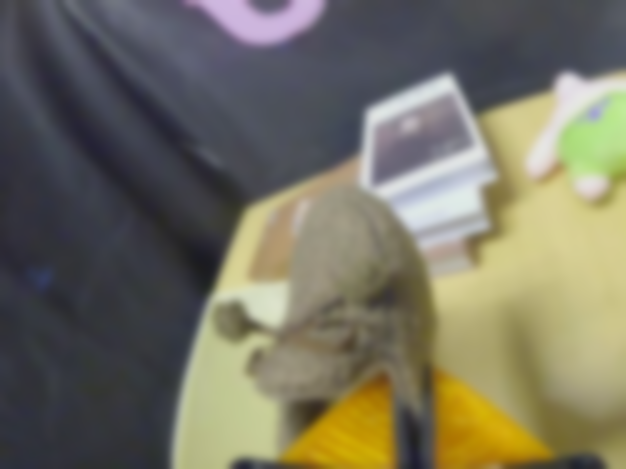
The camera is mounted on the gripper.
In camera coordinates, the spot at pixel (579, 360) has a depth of 255 millimeters.
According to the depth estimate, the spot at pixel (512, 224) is 394 millimeters from the camera.
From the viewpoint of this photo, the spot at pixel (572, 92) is 348 millimeters away.
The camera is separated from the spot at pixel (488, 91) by 662 millimeters.
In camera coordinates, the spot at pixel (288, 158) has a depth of 1007 millimeters.
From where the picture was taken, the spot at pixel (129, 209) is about 834 millimeters away.
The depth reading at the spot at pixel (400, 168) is 427 millimeters.
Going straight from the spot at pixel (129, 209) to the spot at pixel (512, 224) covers 841 millimeters.
